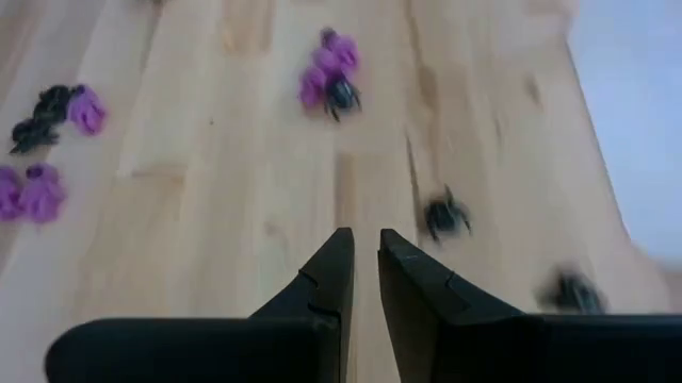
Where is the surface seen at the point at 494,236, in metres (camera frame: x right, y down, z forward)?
(0.083, 0.024, 0.182)

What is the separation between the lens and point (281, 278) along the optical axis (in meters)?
0.18

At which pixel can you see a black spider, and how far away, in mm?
(445, 216), 187 mm

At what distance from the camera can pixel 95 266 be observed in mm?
182

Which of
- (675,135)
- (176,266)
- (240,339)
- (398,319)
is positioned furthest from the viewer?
(675,135)

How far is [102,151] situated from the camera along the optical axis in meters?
0.21

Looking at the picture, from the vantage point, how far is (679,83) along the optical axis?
0.22 metres

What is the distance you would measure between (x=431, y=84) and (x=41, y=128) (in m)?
0.25

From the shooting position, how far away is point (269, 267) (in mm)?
180

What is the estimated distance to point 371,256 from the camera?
180mm

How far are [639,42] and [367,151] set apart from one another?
8.03 inches

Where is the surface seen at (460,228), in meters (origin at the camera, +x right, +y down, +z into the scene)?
(0.066, 0.019, 0.185)

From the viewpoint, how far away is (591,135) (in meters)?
0.20

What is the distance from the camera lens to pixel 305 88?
21.1 centimetres

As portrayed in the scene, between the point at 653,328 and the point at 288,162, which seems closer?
the point at 653,328

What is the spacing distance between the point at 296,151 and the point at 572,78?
184 millimetres

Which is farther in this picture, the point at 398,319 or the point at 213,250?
the point at 213,250
